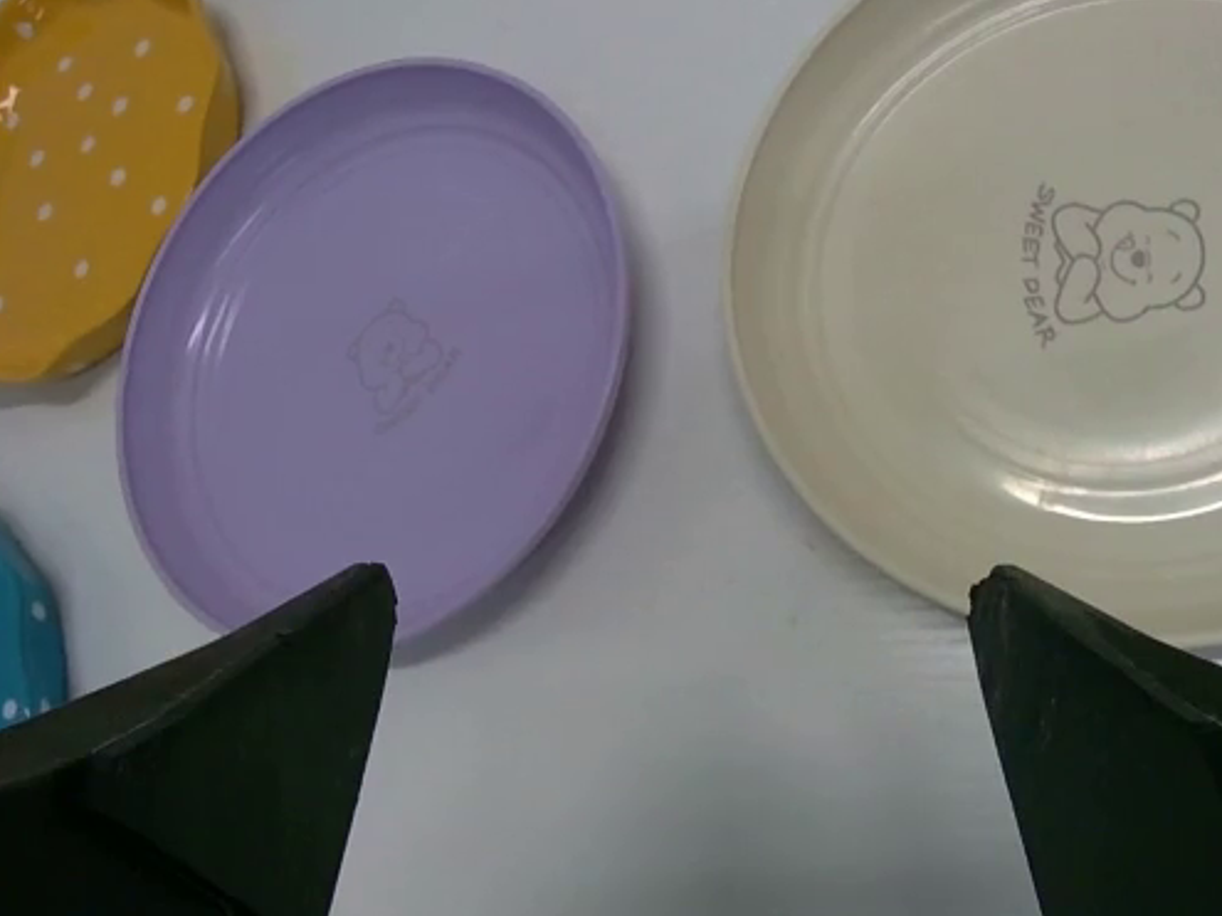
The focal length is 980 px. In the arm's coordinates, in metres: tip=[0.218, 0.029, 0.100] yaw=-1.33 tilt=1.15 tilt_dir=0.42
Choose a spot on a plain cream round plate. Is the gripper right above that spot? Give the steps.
Plain cream round plate: pixel (1099, 270)
Spot straight below the gripper: (854, 633)
Offset right in the picture ~ 0.069 m
Offset up in the picture ~ 0.089 m
Picture right, in the arm's axes = (cos(yaw), sin(yaw)) = (cos(-1.33), sin(-1.33)) = (0.238, -0.971)
Picture up, in the arm's axes = (-sin(yaw), cos(yaw)) = (0.971, 0.238)
Move = offset right * picture right + offset up * picture up = 0.069 * (0.238, -0.971) + 0.089 * (0.971, 0.238) = (0.103, -0.046) m
New position = tip + move = (0.218, 0.029) + (0.103, -0.046) = (0.321, -0.017) m
Length of the move = sqrt(0.103**2 + (-0.046)**2) = 0.113 m
Lined up (within 0.02 m)? 0.113 >= 0.02, so no
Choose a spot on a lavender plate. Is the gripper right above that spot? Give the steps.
Lavender plate: pixel (378, 332)
Spot straight below the gripper: (854, 633)
Offset right in the picture ~ -0.156 m
Offset up in the picture ~ 0.105 m
Picture right, in the arm's axes = (cos(yaw), sin(yaw)) = (cos(-1.33), sin(-1.33)) = (0.238, -0.971)
Picture up, in the arm's axes = (-sin(yaw), cos(yaw)) = (0.971, 0.238)
Move = offset right * picture right + offset up * picture up = -0.156 * (0.238, -0.971) + 0.105 * (0.971, 0.238) = (0.065, 0.176) m
New position = tip + move = (0.218, 0.029) + (0.065, 0.176) = (0.283, 0.205) m
Length of the move = sqrt(0.065**2 + 0.176**2) = 0.188 m
Lined up (within 0.02 m)? 0.188 >= 0.02, so no
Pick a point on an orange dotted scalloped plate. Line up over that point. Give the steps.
Orange dotted scalloped plate: pixel (77, 112)
Spot straight below the gripper: (854, 633)
Offset right in the picture ~ -0.323 m
Offset up in the picture ~ 0.231 m
Picture right, in the arm's axes = (cos(yaw), sin(yaw)) = (cos(-1.33), sin(-1.33)) = (0.238, -0.971)
Picture up, in the arm's axes = (-sin(yaw), cos(yaw)) = (0.971, 0.238)
Move = offset right * picture right + offset up * picture up = -0.323 * (0.238, -0.971) + 0.231 * (0.971, 0.238) = (0.147, 0.369) m
New position = tip + move = (0.218, 0.029) + (0.147, 0.369) = (0.365, 0.398) m
Length of the move = sqrt(0.147**2 + 0.369**2) = 0.397 m
Already lined up (within 0.02 m)? 0.397 >= 0.02, so no
